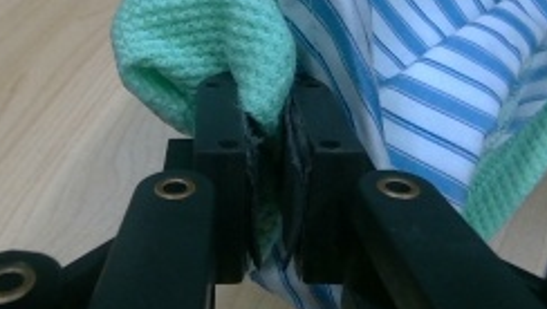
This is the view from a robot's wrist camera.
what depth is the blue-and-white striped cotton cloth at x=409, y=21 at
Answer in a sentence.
Looking through the camera, the blue-and-white striped cotton cloth at x=409, y=21 is about 0.117 m away.
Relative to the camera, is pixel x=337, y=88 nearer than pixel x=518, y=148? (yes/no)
Yes.
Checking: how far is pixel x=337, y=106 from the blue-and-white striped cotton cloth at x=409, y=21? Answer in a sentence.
The actual distance between pixel x=337, y=106 and the blue-and-white striped cotton cloth at x=409, y=21 is close to 0.036 m.
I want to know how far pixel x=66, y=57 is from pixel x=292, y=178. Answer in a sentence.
The actual distance between pixel x=66, y=57 and pixel x=292, y=178 is close to 0.190 m.
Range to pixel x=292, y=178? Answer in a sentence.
Pixel x=292, y=178 has a depth from the camera of 0.091 m.
